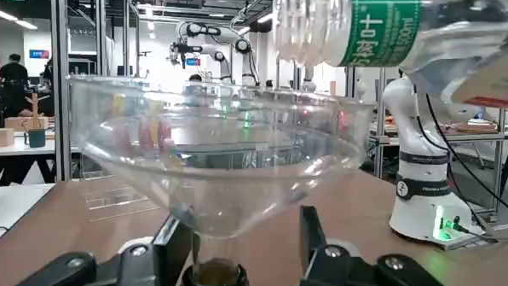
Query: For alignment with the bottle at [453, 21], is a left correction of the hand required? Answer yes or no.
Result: No.
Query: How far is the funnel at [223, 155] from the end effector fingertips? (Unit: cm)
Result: 6.5 centimetres.
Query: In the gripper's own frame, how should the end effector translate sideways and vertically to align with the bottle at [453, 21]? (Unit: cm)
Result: Right 9.8 centimetres and up 9.2 centimetres.
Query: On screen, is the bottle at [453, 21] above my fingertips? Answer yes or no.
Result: Yes.
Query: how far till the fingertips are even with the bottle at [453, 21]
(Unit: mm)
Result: 13 millimetres.
